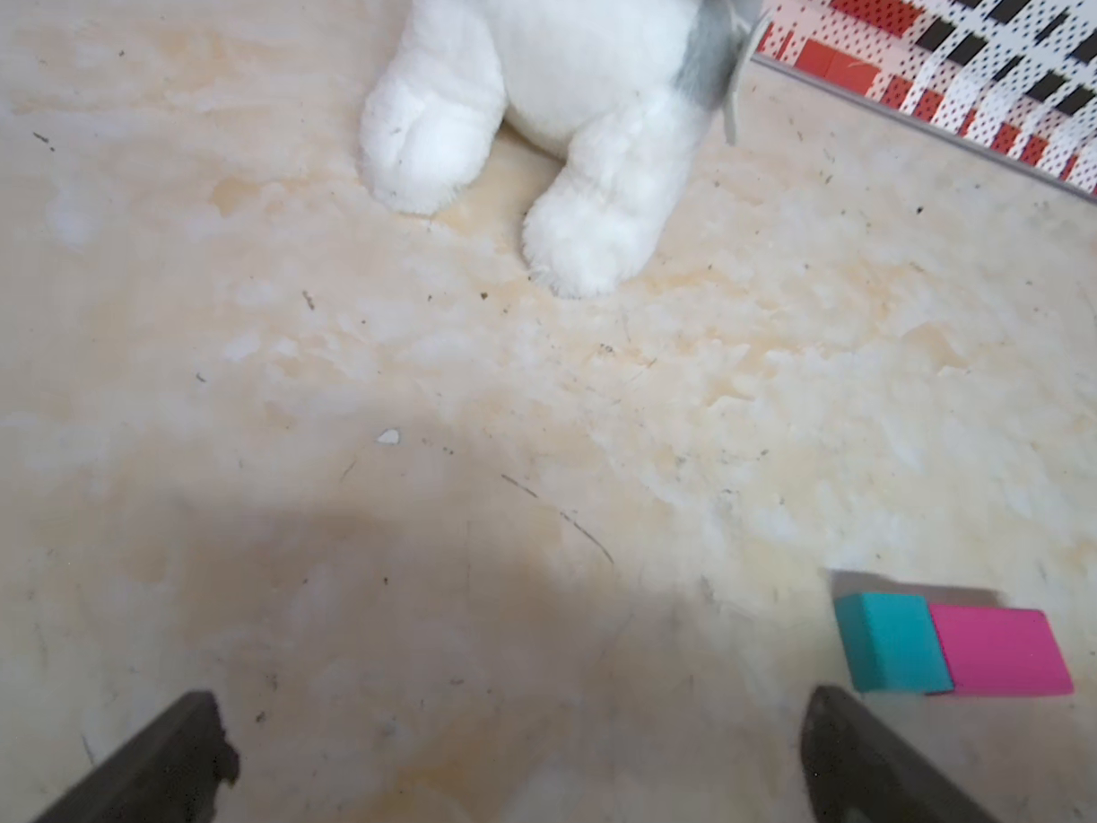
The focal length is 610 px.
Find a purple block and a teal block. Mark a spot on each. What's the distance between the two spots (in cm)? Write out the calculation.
Purple block: pixel (998, 643), depth ≈ 22.3 cm
Teal block: pixel (891, 643), depth ≈ 21.0 cm
Difference in the image plane ≈ 4.9 cm
Depth difference = 22.3 - 21.0 = 1.3 cm
Distance = √(difference in the image plane² + depth difference²) = √(4.9² + 1.3²) = 5.1 cm
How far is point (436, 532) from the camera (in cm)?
19.6
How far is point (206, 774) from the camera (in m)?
0.09
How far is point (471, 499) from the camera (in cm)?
20.5
